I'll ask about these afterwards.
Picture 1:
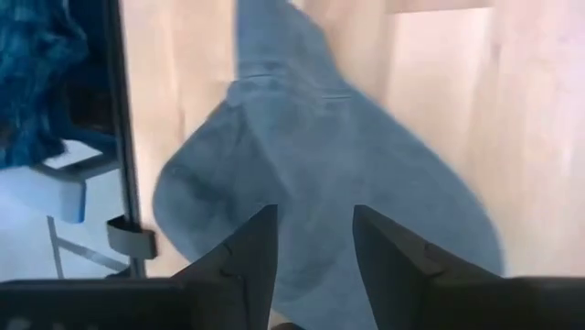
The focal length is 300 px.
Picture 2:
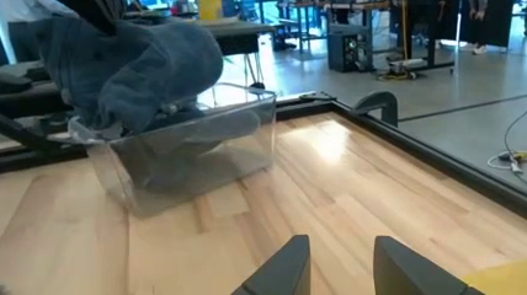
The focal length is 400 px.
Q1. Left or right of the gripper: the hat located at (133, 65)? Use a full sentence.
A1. To reach the hat located at (133, 65), the hand has to go left.

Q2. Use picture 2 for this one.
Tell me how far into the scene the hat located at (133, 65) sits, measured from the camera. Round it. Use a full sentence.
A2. As far as I can tell, the hat located at (133, 65) is 0.43m from the camera.

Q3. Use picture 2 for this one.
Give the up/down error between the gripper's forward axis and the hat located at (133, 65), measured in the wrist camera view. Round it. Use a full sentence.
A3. According to the wrist camera, the hat located at (133, 65) sits relative to the claw's center line at 0.02m up.

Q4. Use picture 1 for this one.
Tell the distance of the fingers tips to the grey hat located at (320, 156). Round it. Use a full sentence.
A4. The separation between the fingertips and the grey hat located at (320, 156) measures 0.08m.

